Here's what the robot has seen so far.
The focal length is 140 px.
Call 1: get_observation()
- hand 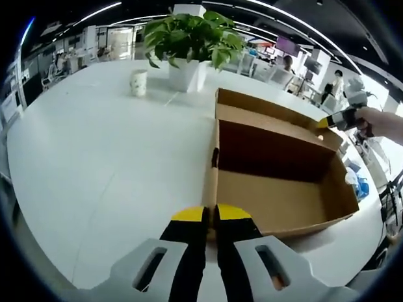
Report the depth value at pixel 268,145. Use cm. The range from the camera to pixel 268,145 is 21.4 cm.
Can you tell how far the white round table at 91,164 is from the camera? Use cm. Looking through the camera, the white round table at 91,164 is about 20.5 cm away.
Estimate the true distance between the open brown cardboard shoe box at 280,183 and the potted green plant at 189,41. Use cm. The actual distance between the open brown cardboard shoe box at 280,183 and the potted green plant at 189,41 is close to 43.9 cm.
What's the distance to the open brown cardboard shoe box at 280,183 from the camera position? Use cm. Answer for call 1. The z-distance from the camera to the open brown cardboard shoe box at 280,183 is 23.5 cm.
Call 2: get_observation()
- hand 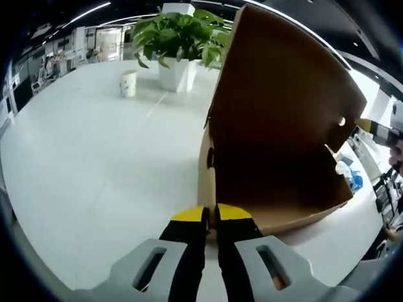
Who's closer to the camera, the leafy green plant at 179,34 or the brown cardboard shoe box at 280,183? In the comparison between the leafy green plant at 179,34 and the brown cardboard shoe box at 280,183, the closer to the camera is the brown cardboard shoe box.
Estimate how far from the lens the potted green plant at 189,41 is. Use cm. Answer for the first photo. The camera is separated from the potted green plant at 189,41 by 30.7 cm.
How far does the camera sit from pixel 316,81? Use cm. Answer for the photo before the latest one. The camera sees pixel 316,81 at a depth of 333.7 cm.
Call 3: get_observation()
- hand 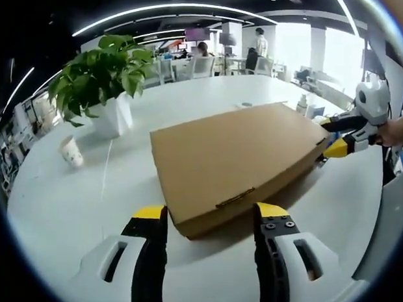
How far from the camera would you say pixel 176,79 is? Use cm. From the lens, pixel 176,79 is about 261.4 cm away.
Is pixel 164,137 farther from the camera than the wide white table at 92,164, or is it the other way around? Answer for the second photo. Out of pixel 164,137 and the wide white table at 92,164, the one further from the camera is pixel 164,137.
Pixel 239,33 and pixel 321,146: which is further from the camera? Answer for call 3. Between pixel 321,146 and pixel 239,33, the one that lies farther from the camera is pixel 239,33.
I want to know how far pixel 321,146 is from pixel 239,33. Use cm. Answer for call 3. The estimated distance from pixel 239,33 to pixel 321,146 is 662.7 cm.
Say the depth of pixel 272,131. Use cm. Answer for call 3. Pixel 272,131 lies at roughly 19.0 cm from the camera.
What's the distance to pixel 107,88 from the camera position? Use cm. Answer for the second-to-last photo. The depth of pixel 107,88 is 42.4 cm.
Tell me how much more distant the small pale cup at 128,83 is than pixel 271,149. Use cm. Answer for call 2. The depth of the small pale cup at 128,83 exceeds that of pixel 271,149 by 12.1 cm.
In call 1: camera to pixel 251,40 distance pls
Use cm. Pixel 251,40 appears at a camera distance of 445.5 cm.
